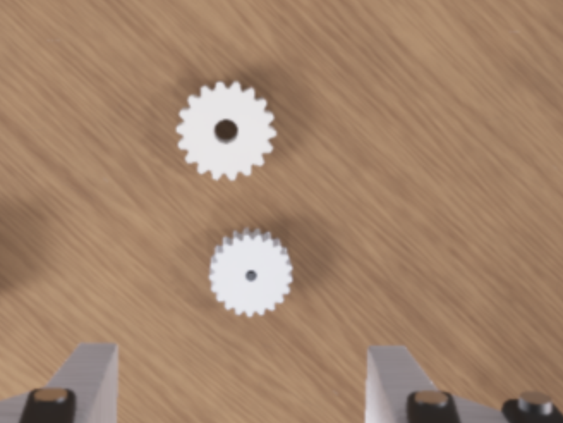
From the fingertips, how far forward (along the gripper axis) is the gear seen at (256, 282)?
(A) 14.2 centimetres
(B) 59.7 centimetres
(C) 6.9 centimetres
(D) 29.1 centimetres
D
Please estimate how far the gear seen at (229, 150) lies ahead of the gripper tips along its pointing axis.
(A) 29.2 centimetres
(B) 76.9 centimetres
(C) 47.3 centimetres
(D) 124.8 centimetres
A
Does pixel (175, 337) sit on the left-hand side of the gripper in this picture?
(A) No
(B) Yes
B
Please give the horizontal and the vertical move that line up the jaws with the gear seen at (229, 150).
0.9 centimetres to the left / 0.4 centimetres up
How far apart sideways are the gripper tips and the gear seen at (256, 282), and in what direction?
0.5 centimetres to the right
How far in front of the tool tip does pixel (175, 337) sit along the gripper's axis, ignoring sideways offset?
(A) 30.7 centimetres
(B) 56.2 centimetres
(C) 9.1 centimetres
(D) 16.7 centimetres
A
